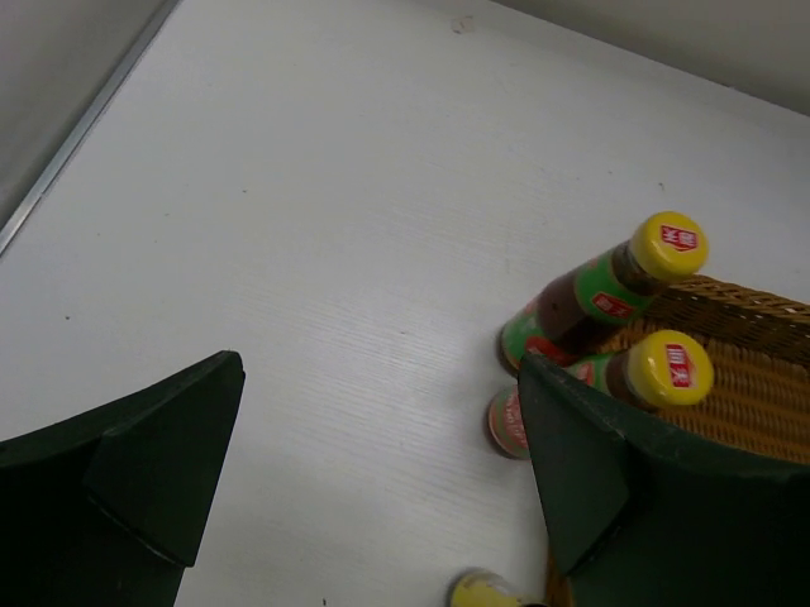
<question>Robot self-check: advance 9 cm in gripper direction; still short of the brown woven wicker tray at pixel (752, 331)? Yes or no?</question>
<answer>Yes</answer>
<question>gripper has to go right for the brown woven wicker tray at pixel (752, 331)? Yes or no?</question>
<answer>Yes</answer>
